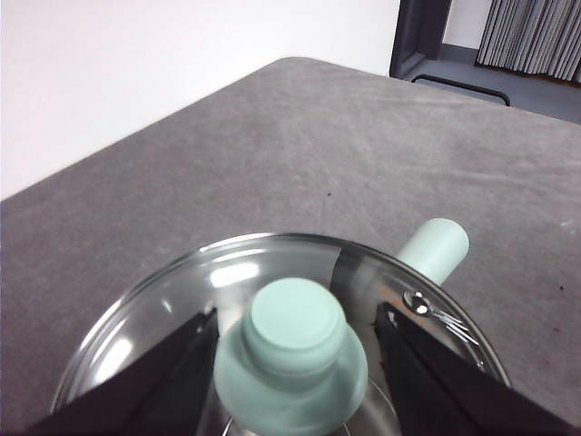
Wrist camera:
how far left-right is the mint-green knob at pixel (292,328) relative to the hand
Measure in meters. Return JSON. Positive means right. Answer: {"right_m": -0.002}
